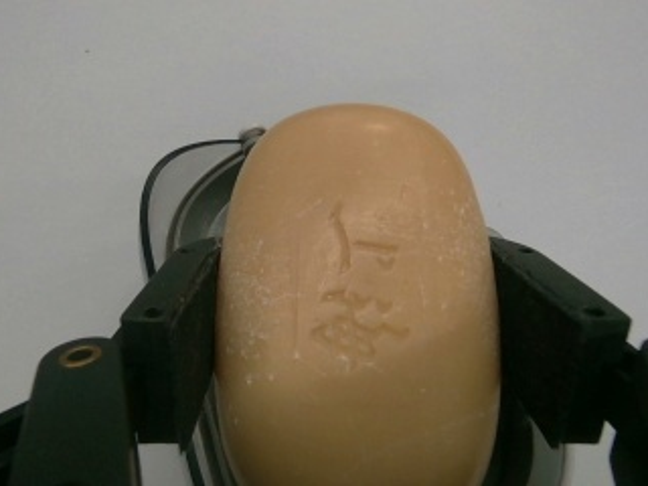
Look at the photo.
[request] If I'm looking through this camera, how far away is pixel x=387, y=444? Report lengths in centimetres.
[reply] Approx. 7.1 centimetres
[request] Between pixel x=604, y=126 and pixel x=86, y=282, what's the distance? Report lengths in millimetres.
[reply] Approx. 233 millimetres
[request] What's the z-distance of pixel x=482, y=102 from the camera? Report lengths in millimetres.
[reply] Approx. 211 millimetres
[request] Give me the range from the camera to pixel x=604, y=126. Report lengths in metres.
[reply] Approx. 0.206 metres
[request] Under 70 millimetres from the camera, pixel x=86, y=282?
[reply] No
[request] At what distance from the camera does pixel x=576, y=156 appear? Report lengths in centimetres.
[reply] Approx. 19.7 centimetres
